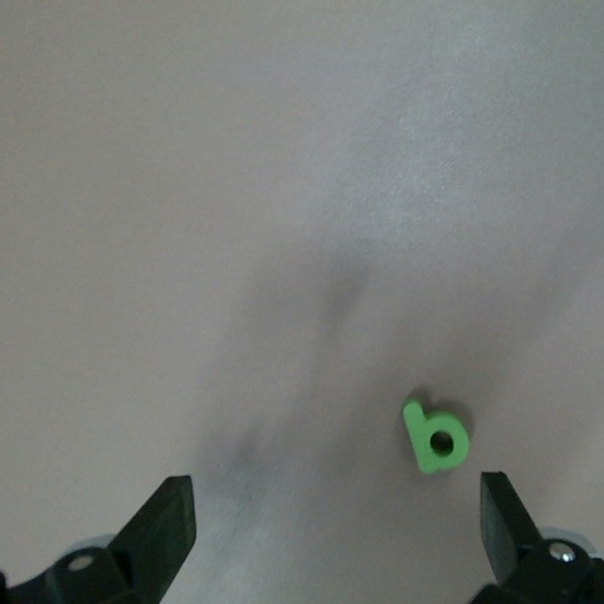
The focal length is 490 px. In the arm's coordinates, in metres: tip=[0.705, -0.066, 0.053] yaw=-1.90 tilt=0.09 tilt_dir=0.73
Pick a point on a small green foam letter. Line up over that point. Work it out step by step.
Small green foam letter: at (437, 434)
Spot straight below the gripper: (355, 427)
Error right in the picture ≈ 0.037 m
Error up in the picture ≈ -0.002 m
Picture right, in the arm's axes = (cos(yaw), sin(yaw)) = (cos(-1.90), sin(-1.90)) = (-0.323, -0.946)
Picture up, in the arm's axes = (-sin(yaw), cos(yaw)) = (0.946, -0.323)
Move = error right · picture right + error up · picture up = 0.037 · (-0.323, -0.946) + (-0.002) · (0.946, -0.323) = (-0.014, -0.034) m
New position = tip + move = (0.705, -0.066) + (-0.014, -0.034) = (0.691, -0.100) m
Distance to move = √((-0.014)² + (-0.034)²) = 0.037 m
Lined up before the move (within 0.02 m)? 0.037 ≥ 0.02, so no
